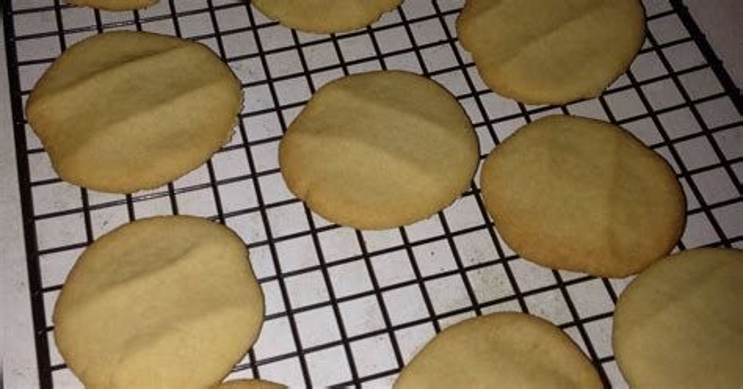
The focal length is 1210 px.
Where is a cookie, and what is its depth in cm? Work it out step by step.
Pixel: (134, 110)
Edges: (32, 126), (240, 94)
Span in pixels = √((240 − 32)² + (126 − 94)²) = 210 px
Actual span ≈ 7.3 cm
Depth = focal length × actual span ÷ span in pixels = 1210 × 7.3 ÷ 210 = 42.1 cm
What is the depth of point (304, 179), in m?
0.409
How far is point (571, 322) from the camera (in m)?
0.393
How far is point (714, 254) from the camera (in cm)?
39.9
